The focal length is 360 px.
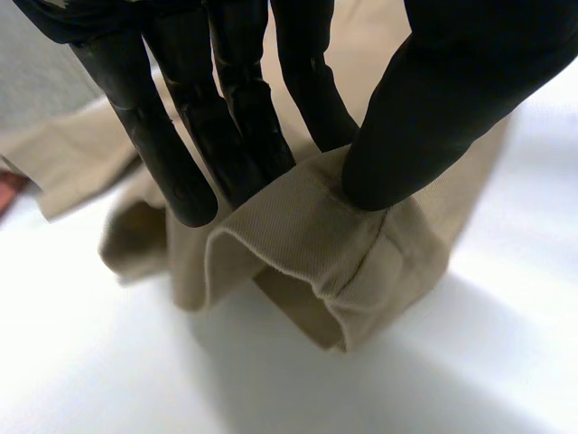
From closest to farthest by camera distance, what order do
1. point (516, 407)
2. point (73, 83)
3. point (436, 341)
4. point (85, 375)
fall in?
1. point (516, 407)
2. point (436, 341)
3. point (85, 375)
4. point (73, 83)

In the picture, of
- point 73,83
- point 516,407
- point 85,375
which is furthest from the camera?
point 73,83

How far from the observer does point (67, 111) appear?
638mm

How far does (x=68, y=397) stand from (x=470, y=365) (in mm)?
275

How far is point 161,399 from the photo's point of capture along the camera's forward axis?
0.781 feet

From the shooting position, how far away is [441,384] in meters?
0.203

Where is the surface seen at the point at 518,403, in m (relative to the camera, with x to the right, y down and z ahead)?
(0.124, 0.100, 0.191)

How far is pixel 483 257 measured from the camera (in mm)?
254

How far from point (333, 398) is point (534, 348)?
0.121 m

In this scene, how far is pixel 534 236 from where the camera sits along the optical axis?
0.824 ft

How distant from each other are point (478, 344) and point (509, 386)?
0.026 meters

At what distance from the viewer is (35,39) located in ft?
1.912

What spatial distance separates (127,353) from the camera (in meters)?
0.268

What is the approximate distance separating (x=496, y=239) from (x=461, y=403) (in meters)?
0.123

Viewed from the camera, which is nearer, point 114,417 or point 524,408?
point 524,408

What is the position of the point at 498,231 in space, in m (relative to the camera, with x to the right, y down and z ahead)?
(0.156, 0.008, 0.264)

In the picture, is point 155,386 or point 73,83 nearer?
point 155,386

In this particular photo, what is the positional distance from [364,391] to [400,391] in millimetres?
21

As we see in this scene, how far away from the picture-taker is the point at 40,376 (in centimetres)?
27.1

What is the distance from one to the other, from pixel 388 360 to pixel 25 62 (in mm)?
708

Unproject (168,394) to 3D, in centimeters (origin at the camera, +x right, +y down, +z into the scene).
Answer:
(-8.3, 11.9, 23.9)

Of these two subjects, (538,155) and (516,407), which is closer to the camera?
(516,407)

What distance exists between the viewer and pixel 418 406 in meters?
0.198
